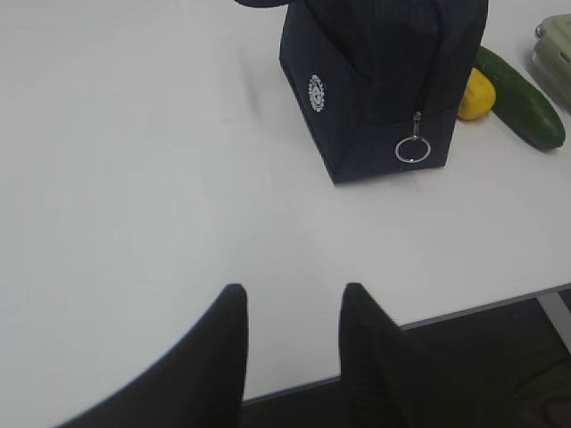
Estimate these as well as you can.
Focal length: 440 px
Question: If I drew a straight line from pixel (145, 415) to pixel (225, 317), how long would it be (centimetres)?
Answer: roughly 3.4 cm

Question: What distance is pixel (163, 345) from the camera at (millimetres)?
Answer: roughly 273 mm

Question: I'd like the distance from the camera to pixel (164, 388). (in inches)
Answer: roughly 2.8 in

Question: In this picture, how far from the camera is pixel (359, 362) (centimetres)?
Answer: roughly 9.5 cm

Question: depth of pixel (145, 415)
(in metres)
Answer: roughly 0.064 m

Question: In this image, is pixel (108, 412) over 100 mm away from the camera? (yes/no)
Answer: no

